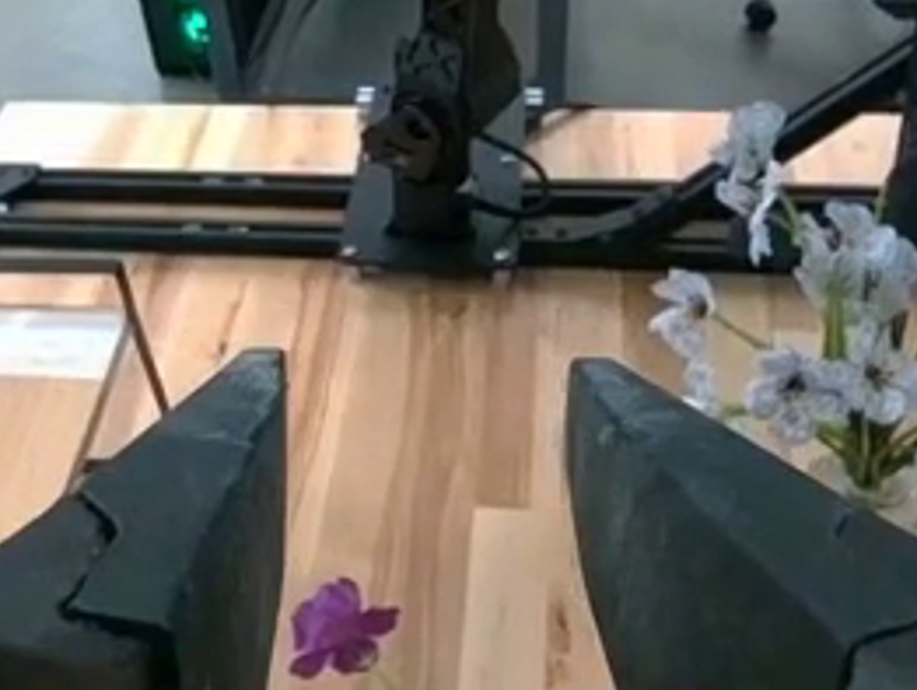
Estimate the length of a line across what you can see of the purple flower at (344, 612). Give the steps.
Actual span: about 2.8 cm
Opposite edges: (344, 579), (344, 670)
Span in the image = 670 - 579 = 91 px
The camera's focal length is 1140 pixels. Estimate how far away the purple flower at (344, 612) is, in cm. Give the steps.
Depth = focal length * actual span / span in the image = 1140 * 2.8 / 91 = 35.1 cm
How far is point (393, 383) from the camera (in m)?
0.744
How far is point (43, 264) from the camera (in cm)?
81.3
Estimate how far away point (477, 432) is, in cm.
70.8
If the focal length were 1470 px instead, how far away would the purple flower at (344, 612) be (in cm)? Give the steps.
Depth = focal length * actual span / span in the image = 1470 * 2.8 / 91 = 45.2 cm
